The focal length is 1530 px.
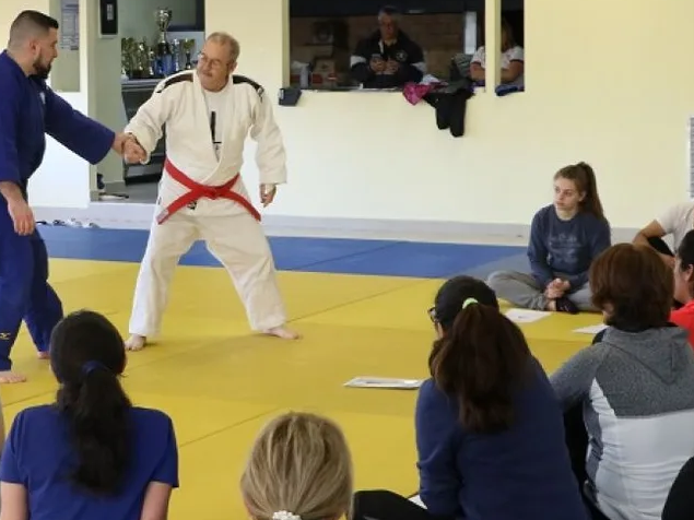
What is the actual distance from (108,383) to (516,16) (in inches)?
410

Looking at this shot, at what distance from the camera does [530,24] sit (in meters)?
12.1

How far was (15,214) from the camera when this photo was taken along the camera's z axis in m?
6.64

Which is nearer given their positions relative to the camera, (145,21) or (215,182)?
(215,182)

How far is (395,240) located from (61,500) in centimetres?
879

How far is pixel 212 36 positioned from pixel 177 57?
957 cm

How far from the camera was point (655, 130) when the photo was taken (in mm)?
11833

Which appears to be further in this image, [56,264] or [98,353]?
[56,264]

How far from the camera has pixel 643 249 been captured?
4086 mm

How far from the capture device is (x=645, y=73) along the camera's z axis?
11.8 meters

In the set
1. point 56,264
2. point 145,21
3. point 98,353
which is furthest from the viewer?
point 145,21

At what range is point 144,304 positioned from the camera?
7546 mm

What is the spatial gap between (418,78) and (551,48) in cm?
126

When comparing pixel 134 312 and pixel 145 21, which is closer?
pixel 134 312

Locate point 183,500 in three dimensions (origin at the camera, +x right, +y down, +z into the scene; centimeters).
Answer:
(-52, 76, 485)

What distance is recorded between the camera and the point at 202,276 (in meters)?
9.96

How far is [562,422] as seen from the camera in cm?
388

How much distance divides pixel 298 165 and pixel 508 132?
182 centimetres

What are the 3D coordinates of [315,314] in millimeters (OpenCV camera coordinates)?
(-177, 297, 8491)

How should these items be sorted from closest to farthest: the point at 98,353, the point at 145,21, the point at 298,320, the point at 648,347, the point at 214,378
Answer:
the point at 98,353
the point at 648,347
the point at 214,378
the point at 298,320
the point at 145,21

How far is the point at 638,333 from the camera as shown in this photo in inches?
161

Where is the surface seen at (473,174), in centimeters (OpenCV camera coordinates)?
(101, -69, 1240)

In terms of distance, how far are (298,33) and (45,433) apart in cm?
1186
